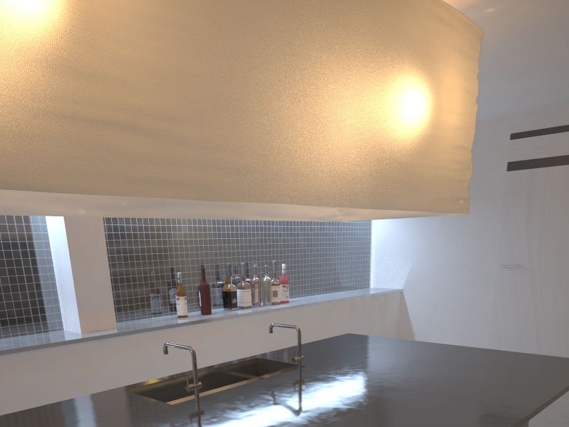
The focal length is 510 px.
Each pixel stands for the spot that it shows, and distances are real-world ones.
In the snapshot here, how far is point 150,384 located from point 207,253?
111 cm

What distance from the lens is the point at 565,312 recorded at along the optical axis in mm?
2467

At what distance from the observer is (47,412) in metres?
0.98

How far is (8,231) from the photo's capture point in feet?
5.58

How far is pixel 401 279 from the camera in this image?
3072mm

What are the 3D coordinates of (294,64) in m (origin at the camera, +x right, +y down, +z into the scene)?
(0.02, -0.22, 0.97)

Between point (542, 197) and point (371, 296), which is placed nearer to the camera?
point (542, 197)

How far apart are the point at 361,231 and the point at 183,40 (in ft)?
7.94

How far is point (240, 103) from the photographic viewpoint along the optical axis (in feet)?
2.89

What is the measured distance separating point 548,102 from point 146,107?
2216 millimetres

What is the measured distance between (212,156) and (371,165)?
1.35 ft

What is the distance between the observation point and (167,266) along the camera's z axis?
6.98ft

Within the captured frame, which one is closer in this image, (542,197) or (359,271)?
(542,197)

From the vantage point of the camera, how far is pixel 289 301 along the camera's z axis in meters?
2.55

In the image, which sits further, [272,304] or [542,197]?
[542,197]

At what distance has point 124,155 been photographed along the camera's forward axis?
722 millimetres

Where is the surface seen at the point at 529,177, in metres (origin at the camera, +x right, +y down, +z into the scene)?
(1.15, -0.15, 2.66)

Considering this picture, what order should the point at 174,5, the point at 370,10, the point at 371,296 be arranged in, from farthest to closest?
the point at 371,296 → the point at 370,10 → the point at 174,5

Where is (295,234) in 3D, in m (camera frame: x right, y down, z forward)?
(0.05, 0.11, 2.71)

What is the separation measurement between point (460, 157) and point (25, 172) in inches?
42.9

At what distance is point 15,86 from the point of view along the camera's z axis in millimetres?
636

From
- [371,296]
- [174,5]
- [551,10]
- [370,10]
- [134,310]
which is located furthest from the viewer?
[371,296]

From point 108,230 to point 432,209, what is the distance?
45.9 inches
